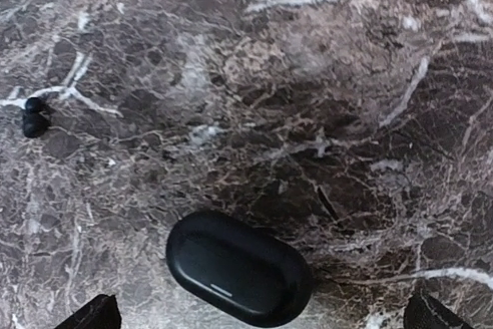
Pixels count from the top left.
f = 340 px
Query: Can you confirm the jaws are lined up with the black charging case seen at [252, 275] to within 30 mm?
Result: Yep
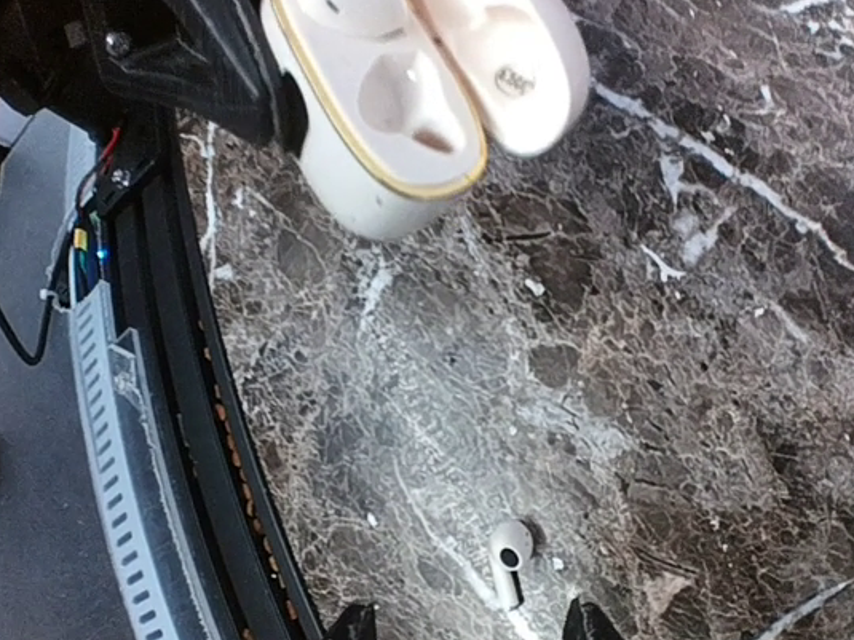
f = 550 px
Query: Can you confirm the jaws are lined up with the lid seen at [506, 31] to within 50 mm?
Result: Nope
